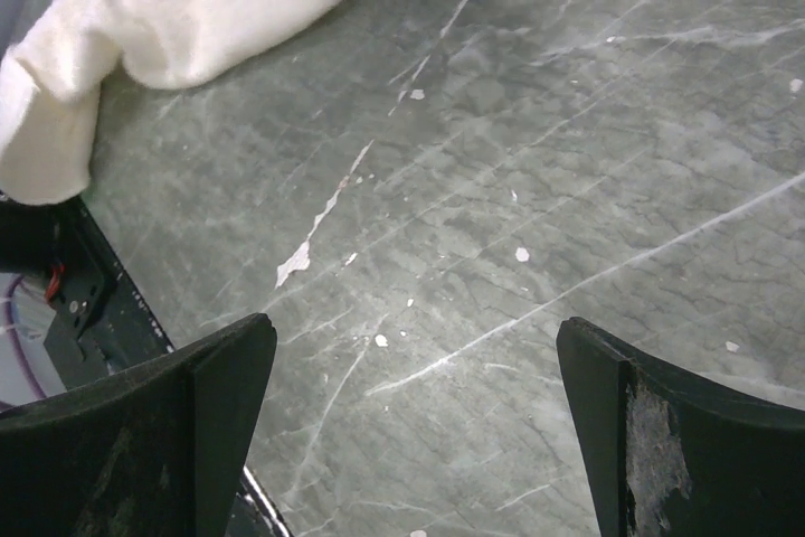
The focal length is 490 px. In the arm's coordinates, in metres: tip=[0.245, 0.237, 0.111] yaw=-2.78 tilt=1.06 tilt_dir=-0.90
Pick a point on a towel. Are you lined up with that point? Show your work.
Towel: pixel (176, 39)
Where the gripper would land if lowered vertically: (520, 325)
Error right in the picture ≈ -0.262 m
Error up in the picture ≈ 0.216 m
Picture right, in the arm's axes = (cos(yaw), sin(yaw)) = (cos(-2.78), sin(-2.78)) = (-0.935, -0.354)
Picture up, in the arm's axes = (-sin(yaw), cos(yaw)) = (0.354, -0.935)
Move = error right · picture right + error up · picture up = -0.262 · (-0.935, -0.354) + 0.216 · (0.354, -0.935) = (0.321, -0.109) m
New position = tip + move = (0.245, 0.237) + (0.321, -0.109) = (0.566, 0.128) m
Length of the move = √(0.321² + (-0.109)²) = 0.339 m
Lined up (within 0.02 m)? 0.339 ≥ 0.02, so no
